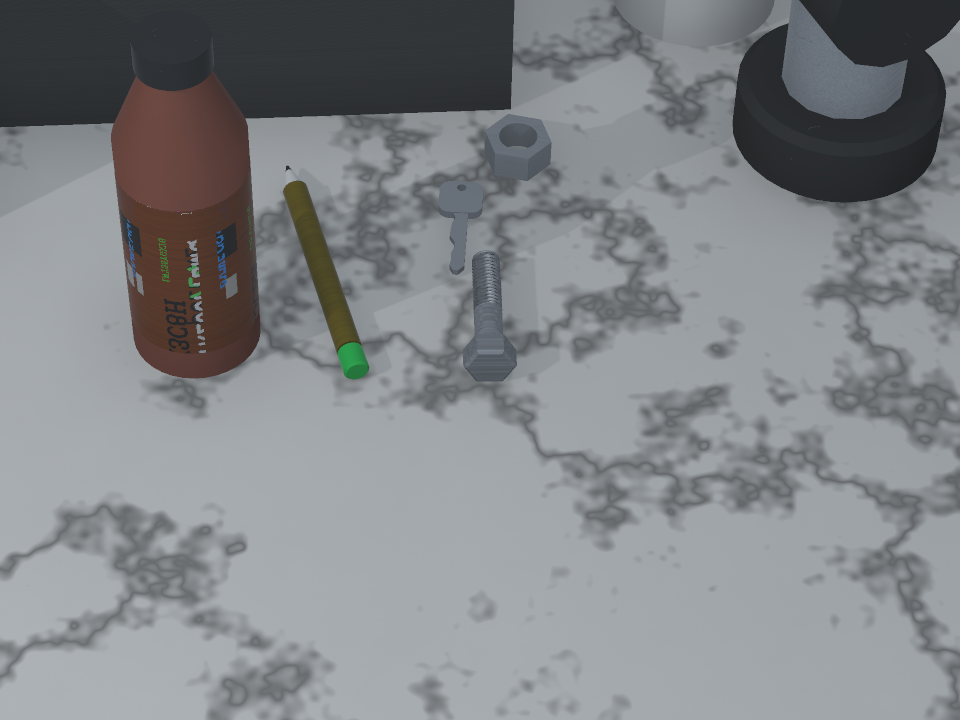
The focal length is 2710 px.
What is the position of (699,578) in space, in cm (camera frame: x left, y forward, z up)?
(-8.4, 103.2, -8.3)

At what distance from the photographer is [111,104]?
1187 mm

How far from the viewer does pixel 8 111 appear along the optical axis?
1186 mm

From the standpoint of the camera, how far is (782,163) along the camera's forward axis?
116.0 cm

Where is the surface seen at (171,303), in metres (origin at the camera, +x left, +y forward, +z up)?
(0.121, 1.064, 0.022)

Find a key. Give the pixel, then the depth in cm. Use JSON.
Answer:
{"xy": [461, 209], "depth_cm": 115.8}

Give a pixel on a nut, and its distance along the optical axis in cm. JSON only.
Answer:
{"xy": [517, 136], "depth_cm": 118.6}

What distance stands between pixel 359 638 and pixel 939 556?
22.5 cm

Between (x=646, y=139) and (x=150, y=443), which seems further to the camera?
(x=646, y=139)

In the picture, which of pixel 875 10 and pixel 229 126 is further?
pixel 875 10

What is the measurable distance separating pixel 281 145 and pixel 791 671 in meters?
0.345

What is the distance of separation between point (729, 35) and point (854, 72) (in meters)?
0.113

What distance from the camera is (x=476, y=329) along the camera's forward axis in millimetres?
1100

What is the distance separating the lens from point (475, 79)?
3.909 ft

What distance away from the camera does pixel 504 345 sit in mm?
1086

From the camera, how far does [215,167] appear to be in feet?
3.334

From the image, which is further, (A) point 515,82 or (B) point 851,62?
(A) point 515,82

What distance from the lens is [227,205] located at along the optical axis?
1.033 meters

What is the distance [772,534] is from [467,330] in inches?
6.23
